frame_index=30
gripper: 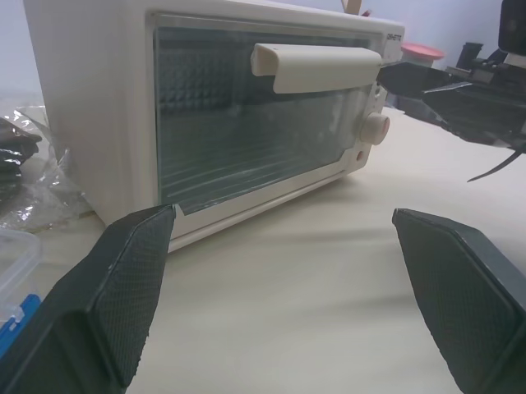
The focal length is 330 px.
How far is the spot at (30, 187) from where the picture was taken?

26 cm

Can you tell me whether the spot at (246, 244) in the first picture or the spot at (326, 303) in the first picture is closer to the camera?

the spot at (326, 303) in the first picture

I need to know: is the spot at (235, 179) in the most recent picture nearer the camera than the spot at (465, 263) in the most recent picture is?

no

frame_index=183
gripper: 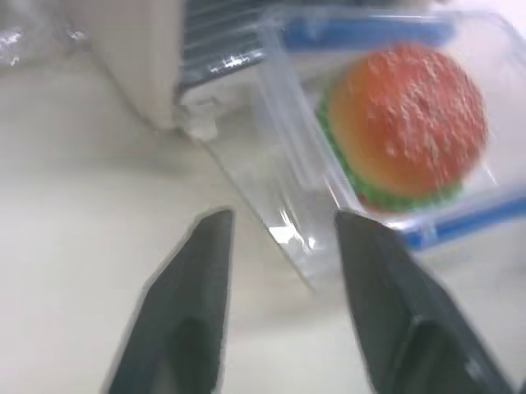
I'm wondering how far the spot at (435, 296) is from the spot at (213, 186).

18 cm

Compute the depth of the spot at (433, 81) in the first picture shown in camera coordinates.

23 cm

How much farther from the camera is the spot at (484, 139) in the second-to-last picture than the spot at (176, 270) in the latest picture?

15 cm

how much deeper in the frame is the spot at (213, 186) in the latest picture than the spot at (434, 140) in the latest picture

7 cm

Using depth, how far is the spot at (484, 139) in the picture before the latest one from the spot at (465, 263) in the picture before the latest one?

20 cm

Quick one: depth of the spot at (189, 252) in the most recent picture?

7 cm

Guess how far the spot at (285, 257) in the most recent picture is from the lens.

22 cm

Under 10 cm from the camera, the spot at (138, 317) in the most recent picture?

yes

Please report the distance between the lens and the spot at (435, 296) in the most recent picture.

6 cm

